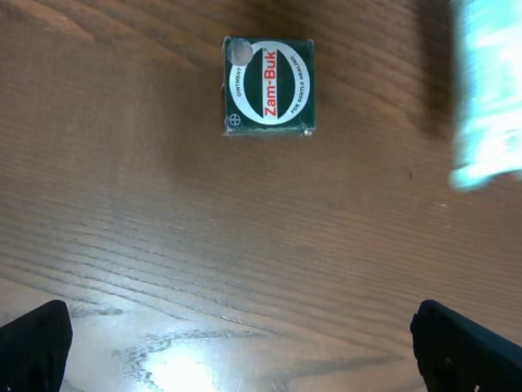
As viewed from the wrist camera, by how much is the small green Zam-Buk box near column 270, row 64 above or below the gripper's line? Reply in plain English. -> Moving 4.7 centimetres up aligns it.
Sideways move to line up with the small green Zam-Buk box, please. Reply in plain English. -> Looks like 2.0 centimetres to the right.
How much does the wrist need to advance for the fingertips to be even with the small green Zam-Buk box? Reply in plain English. -> Roughly 18.2 centimetres ahead of the tips.
